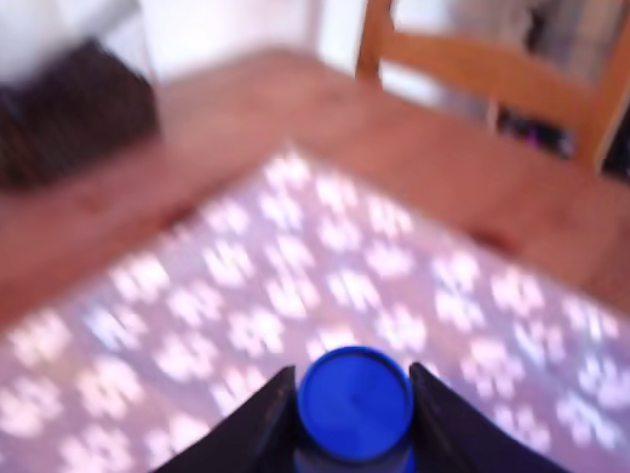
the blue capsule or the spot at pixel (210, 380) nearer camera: the blue capsule
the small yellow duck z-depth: not in this picture
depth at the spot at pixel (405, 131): 53.4 centimeters
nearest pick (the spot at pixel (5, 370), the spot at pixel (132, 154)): the spot at pixel (5, 370)
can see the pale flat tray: 0
